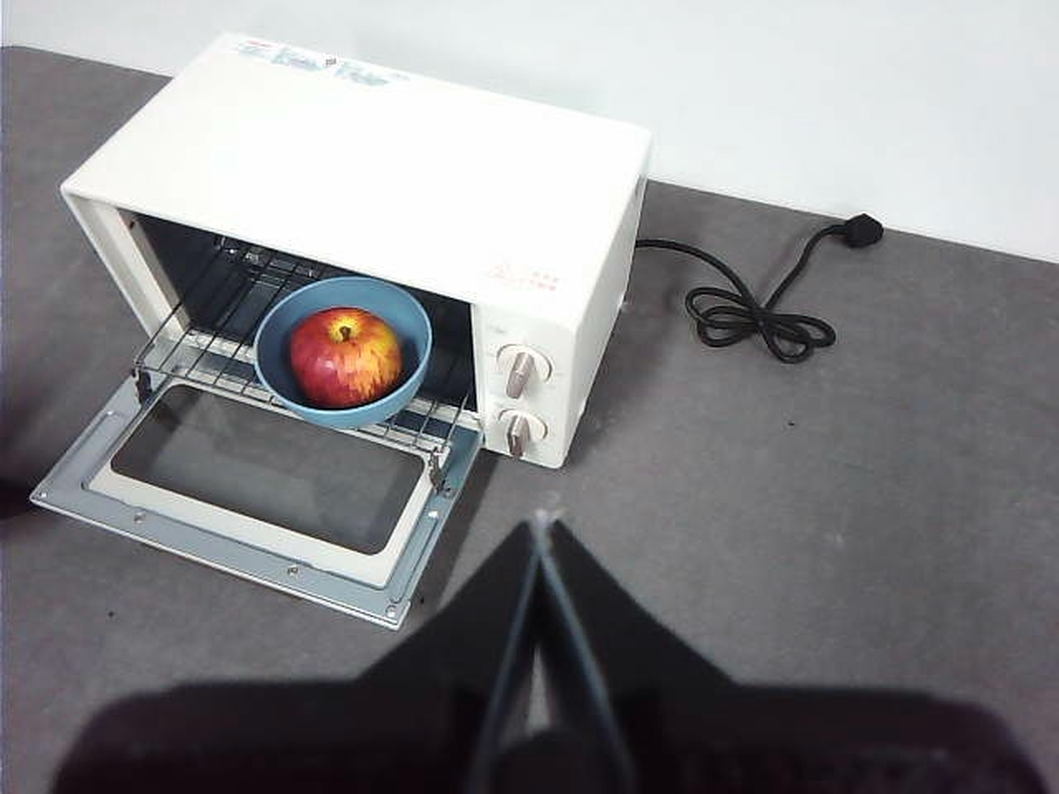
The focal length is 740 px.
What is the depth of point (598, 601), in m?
0.10
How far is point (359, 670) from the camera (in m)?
0.52
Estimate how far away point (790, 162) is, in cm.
78.9
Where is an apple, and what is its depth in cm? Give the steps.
Location: (345, 354)
Edge pixels: (290, 358), (402, 358)
Span in pixels = 402 − 290 = 112 px
Physical span ≈ 7.4 cm
Distance = focal length × physical span ÷ span in pixels = 740 × 7.4 ÷ 112 = 48.9 cm
